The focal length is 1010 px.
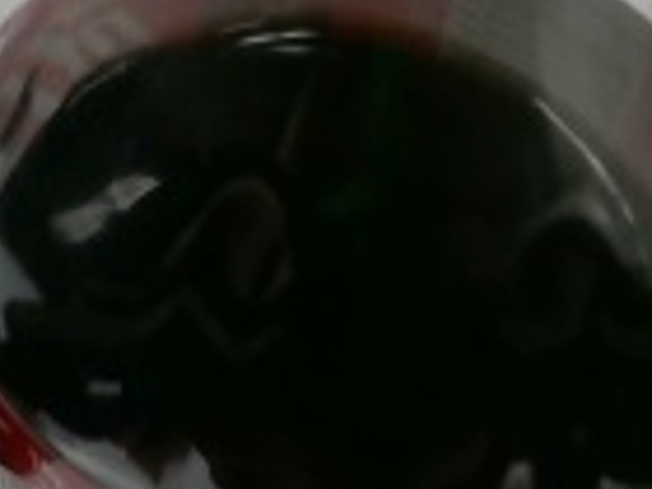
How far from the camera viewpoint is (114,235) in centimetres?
6.5

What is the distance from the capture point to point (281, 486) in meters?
0.065

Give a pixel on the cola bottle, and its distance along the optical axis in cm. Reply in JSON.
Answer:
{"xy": [374, 319], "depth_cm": 6.4}

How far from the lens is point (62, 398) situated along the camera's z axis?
67 millimetres

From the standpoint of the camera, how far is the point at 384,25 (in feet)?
0.213

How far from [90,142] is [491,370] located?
0.098 ft

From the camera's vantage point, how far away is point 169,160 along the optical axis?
0.064 metres

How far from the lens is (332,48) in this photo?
0.212 ft

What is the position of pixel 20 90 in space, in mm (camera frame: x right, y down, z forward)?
(-22, -11, 70)

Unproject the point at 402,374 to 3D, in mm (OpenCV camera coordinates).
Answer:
(5, 8, 64)

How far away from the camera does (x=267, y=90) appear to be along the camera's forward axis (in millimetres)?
64

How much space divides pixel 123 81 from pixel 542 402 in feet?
0.112

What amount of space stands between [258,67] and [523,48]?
0.055 feet

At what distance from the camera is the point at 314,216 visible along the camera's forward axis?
0.063m
